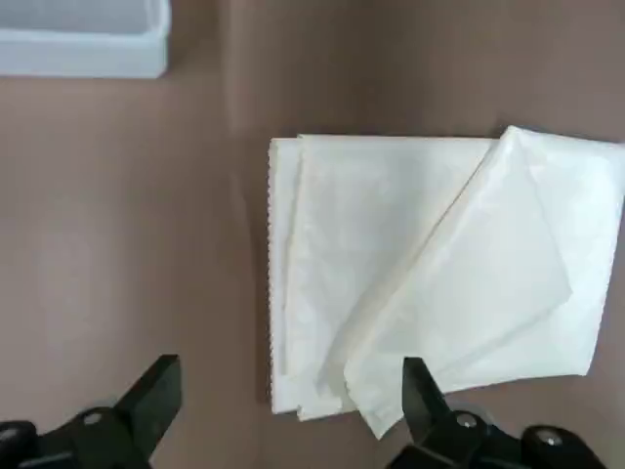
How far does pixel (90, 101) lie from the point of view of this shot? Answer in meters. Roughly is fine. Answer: Looks like 0.25 m.
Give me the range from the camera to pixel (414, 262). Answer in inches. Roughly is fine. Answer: That's 13 in.
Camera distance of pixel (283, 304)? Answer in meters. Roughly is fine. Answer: 0.31 m.
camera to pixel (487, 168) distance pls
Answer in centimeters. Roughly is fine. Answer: Pixel (487, 168) sits about 34 cm away.
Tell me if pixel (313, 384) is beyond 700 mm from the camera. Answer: no
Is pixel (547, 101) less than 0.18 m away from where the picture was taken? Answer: no
